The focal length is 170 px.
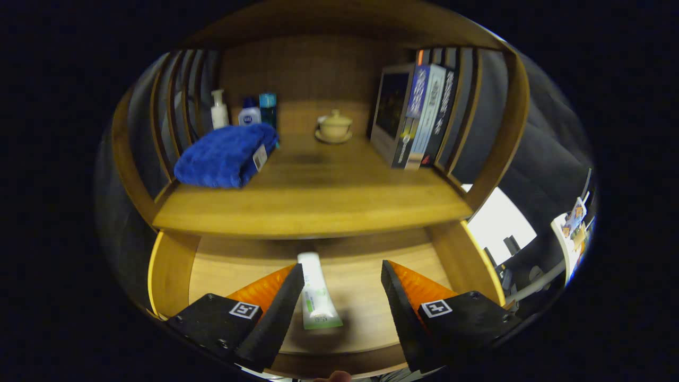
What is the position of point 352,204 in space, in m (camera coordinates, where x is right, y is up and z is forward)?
(0.012, -0.010, 0.232)

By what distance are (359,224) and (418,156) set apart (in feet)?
0.727

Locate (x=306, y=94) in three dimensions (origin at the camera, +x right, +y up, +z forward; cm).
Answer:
(-9.8, 31.3, 37.5)

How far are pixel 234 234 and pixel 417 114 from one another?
34.6cm

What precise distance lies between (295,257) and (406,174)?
26.8 cm

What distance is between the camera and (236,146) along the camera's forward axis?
9.02 inches

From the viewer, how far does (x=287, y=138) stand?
16.53 inches

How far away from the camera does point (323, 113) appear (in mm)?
423

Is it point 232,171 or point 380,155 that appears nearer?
point 232,171

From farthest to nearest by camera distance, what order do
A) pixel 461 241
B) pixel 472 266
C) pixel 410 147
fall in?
pixel 410 147
pixel 461 241
pixel 472 266

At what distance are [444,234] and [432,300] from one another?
25.0 centimetres

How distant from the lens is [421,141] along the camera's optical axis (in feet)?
0.973

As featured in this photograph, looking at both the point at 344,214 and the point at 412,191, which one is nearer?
the point at 344,214

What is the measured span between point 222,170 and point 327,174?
0.176 metres

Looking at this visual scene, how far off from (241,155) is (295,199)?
120 millimetres

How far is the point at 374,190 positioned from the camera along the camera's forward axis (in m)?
0.266

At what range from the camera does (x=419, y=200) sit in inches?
10.01

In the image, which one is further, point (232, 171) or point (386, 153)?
point (386, 153)

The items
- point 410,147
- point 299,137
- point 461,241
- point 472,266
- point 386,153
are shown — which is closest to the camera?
point 472,266

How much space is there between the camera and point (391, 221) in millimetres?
213

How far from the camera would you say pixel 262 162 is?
0.299m

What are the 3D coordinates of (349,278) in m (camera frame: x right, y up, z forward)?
(0.009, -0.145, 0.245)

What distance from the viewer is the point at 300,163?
315 mm
